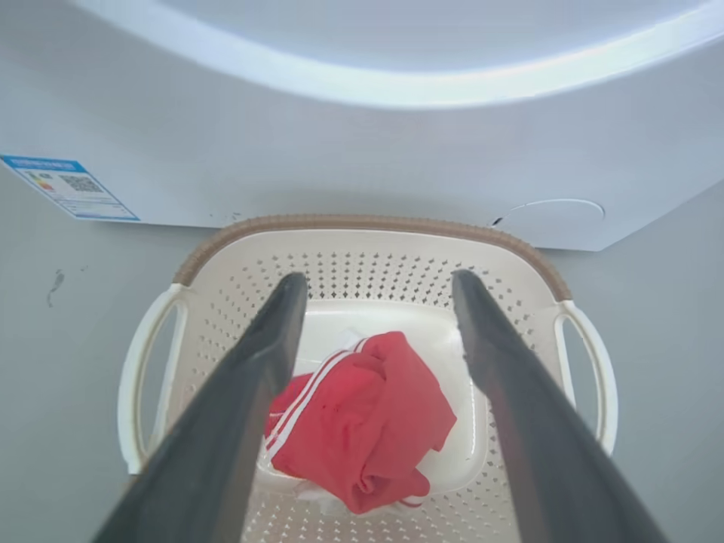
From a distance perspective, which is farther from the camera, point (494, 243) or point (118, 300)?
point (118, 300)

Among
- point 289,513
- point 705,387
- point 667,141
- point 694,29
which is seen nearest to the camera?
point 694,29

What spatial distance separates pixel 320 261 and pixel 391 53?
183 millimetres

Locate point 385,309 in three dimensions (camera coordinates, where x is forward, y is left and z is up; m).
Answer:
(0.415, -0.025, -0.043)

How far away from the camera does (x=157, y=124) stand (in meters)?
0.266

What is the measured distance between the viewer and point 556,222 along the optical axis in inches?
14.42

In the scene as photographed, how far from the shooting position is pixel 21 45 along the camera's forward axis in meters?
0.208

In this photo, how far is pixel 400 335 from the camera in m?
0.340

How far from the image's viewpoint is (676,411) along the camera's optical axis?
0.398 meters

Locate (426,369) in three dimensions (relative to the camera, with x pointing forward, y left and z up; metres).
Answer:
(0.325, -0.056, -0.086)

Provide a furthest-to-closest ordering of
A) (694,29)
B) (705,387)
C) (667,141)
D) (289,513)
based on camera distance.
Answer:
(705,387) > (289,513) > (667,141) > (694,29)

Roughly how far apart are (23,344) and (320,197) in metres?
0.354

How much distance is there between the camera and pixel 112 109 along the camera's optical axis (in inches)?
10.04

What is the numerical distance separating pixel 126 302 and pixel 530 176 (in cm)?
42.9

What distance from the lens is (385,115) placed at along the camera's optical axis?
0.797ft

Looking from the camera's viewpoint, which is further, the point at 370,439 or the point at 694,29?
the point at 370,439

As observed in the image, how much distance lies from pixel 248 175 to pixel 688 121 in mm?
329

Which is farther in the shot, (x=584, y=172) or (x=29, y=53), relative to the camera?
(x=584, y=172)

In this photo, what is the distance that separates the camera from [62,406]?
382 mm

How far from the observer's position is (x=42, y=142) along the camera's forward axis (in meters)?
0.294

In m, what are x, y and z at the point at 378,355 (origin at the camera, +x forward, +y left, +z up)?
(0.324, -0.014, -0.073)

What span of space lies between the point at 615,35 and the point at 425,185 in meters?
0.164

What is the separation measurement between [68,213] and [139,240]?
73mm
